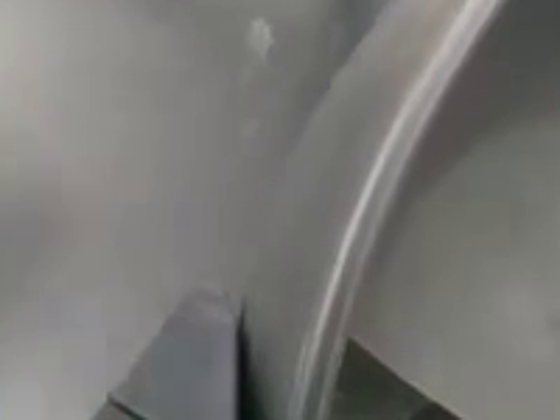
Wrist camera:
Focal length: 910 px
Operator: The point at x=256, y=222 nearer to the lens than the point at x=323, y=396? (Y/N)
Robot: N
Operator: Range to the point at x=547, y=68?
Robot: 0.13 metres
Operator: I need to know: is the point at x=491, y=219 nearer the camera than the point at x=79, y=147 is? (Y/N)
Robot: Y
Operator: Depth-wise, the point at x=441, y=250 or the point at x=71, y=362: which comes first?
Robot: The point at x=441, y=250
